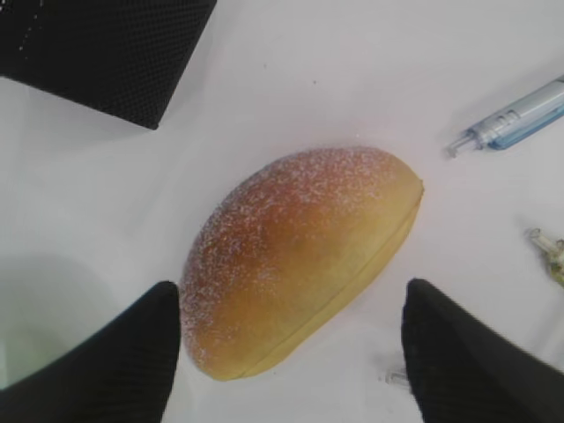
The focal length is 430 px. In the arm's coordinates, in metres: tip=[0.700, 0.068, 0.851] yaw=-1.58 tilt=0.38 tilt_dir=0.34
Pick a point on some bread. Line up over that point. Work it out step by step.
Bread: pixel (300, 256)
Going straight down, the gripper lands at: (299, 291)
Offset right in the image ~ 0.001 m
Offset up in the image ~ 0.012 m
Image right, in the arm's axes = (cos(yaw), sin(yaw)) = (cos(-1.58), sin(-1.58)) = (-0.009, -1.000)
Image up, in the arm's axes = (-sin(yaw), cos(yaw)) = (1.000, -0.009)
Move = offset right * image right + offset up * image up = 0.001 * (-0.009, -1.000) + 0.012 * (1.000, -0.009) = (0.012, -0.001) m
New position = tip + move = (0.700, 0.068) + (0.012, -0.001) = (0.712, 0.067) m
Distance to move = sqrt(0.012**2 + (-0.001)**2) = 0.012 m
Lined up before the move (within 0.02 m)? 0.012 < 0.02, so yes
